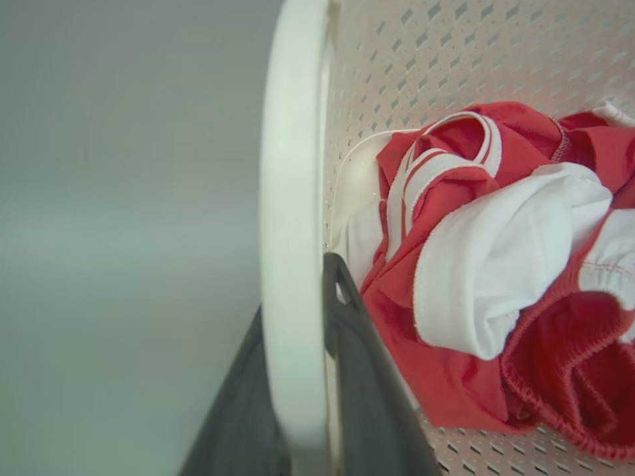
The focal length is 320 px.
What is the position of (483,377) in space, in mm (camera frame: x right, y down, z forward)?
(79, 66, 149)

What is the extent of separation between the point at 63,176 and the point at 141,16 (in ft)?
0.673

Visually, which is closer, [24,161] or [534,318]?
[534,318]

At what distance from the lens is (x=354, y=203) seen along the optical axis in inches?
8.25

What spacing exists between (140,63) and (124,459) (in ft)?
1.253

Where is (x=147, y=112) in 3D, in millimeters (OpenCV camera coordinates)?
(-172, -127, 323)

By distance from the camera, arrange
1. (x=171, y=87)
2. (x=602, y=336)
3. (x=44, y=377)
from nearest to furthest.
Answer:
(x=602, y=336) < (x=44, y=377) < (x=171, y=87)

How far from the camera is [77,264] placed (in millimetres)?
280

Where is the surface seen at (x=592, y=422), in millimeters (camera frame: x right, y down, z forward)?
(134, 89, 148)

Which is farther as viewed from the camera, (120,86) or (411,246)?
(120,86)

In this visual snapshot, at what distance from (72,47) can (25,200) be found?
179mm

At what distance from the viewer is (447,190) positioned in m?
0.158

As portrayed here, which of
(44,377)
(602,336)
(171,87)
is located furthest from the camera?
(171,87)

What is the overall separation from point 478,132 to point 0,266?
0.411m

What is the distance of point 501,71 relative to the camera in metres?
0.193

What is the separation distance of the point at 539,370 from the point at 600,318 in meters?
0.036

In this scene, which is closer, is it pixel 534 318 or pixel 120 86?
pixel 534 318

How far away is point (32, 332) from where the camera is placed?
270 mm

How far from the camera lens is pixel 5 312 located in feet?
0.899

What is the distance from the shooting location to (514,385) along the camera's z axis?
151mm

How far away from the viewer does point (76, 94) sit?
1.081 feet

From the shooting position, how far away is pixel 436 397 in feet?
0.500

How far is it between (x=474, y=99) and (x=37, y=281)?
385mm
